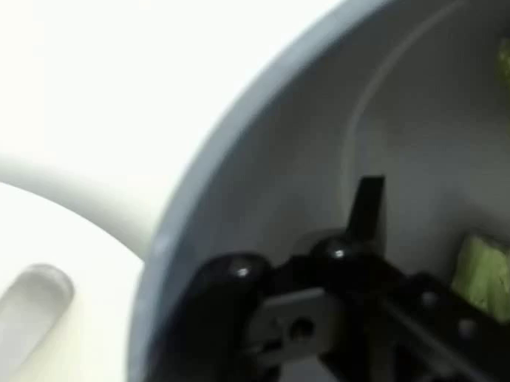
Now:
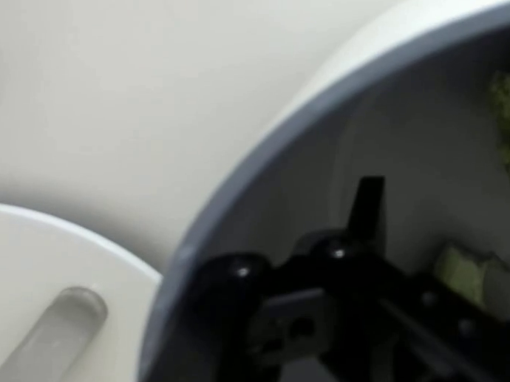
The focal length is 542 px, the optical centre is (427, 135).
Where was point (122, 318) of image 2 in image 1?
[91, 299]
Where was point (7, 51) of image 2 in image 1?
out of view
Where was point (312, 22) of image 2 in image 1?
out of view
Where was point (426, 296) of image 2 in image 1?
on the gripper
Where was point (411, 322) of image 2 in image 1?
on the gripper
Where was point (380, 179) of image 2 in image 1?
on the gripper
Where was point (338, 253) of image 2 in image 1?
on the gripper
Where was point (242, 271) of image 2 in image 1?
on the gripper
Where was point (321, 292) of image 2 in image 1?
on the gripper
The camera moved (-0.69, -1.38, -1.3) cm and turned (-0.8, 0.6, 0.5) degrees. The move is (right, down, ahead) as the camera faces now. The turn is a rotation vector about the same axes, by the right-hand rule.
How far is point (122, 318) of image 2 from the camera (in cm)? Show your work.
Same point in image 1: (91, 299)
Lens distortion: small
With the camera's turn undone = (91, 299) rotated by (0.8, -0.6, -0.5) degrees = (86, 295)
Disparity in x = 86 − 122 = -36 px
Pixels from centre = 86 − 427 = -341 px
Depth = (focal length × move right − pixels from centre × move ahead) ÷ disparity = (542 × (-0.69) − (-341) × (-1.3)) ÷ (-36) = (-373.98 − 443.3) ÷ (-36) = -817.28 ÷ (-36) = 22.7 cm
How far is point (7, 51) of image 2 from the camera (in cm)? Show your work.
Same point in image 1: out of view, so can't triangulate
Depth by eye ≈ 20.1 cm
